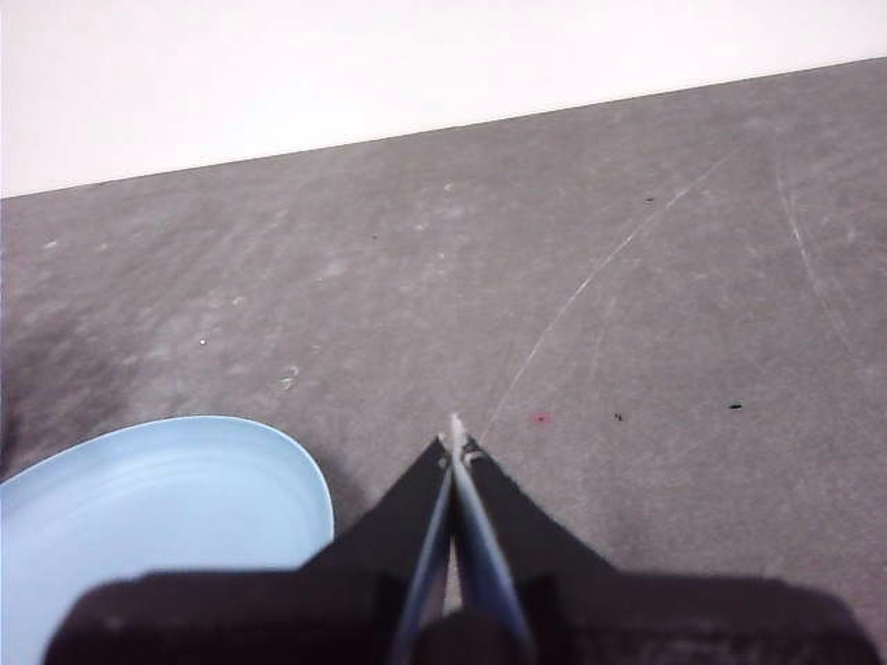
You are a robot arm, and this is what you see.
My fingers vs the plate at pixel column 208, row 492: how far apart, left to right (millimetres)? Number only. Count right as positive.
-119
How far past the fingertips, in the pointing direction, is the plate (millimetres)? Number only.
140
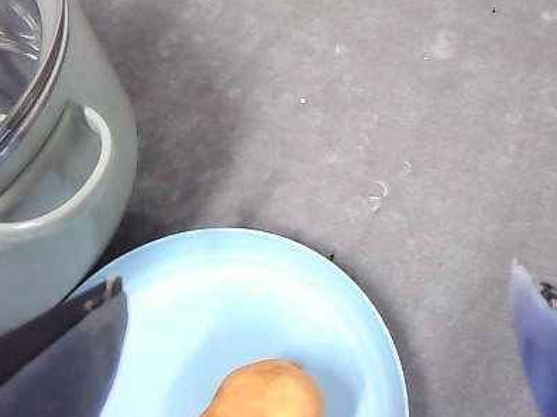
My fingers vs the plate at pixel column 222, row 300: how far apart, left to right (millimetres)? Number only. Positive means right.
-58
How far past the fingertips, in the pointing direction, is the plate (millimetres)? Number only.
201
